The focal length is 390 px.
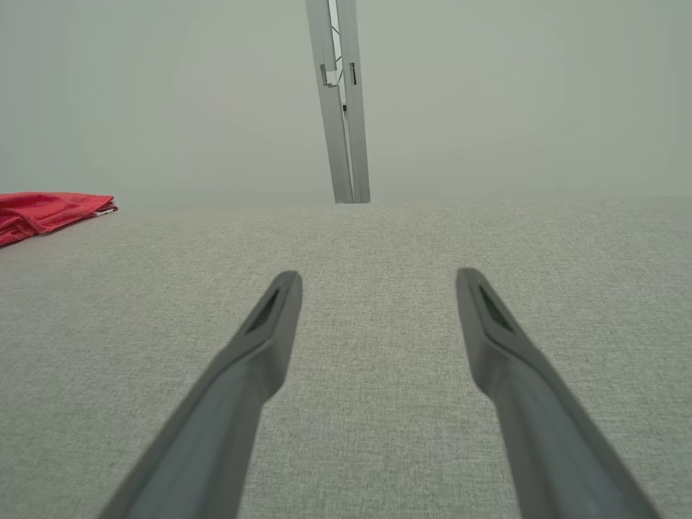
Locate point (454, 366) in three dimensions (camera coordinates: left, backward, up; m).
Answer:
(-0.067, -0.238, -0.066)

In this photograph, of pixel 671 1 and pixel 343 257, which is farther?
pixel 671 1

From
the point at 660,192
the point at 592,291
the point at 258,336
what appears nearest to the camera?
the point at 258,336

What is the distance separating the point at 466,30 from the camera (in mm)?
599

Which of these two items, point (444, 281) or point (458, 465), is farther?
point (444, 281)

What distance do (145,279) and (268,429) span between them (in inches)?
8.32

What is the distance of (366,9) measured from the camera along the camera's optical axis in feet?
2.002

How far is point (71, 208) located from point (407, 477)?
1.798ft

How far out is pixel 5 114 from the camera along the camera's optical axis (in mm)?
829

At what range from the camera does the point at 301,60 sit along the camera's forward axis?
2.194 feet

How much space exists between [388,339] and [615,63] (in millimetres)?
633

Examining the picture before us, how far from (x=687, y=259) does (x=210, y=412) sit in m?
0.392

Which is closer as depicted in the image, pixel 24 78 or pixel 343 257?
pixel 343 257

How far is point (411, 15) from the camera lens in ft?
1.979

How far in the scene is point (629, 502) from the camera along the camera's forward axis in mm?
51

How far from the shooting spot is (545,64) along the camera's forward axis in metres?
0.604

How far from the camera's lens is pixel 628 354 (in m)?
0.230

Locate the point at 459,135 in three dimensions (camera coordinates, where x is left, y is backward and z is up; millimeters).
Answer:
(-208, -689, 226)

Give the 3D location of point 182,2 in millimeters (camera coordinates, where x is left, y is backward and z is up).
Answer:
(278, -651, 438)

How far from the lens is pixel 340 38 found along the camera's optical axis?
2.104 feet

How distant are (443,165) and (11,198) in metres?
0.651

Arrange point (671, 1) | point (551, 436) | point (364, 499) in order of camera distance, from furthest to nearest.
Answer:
point (671, 1) → point (364, 499) → point (551, 436)

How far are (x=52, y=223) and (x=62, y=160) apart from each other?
480mm
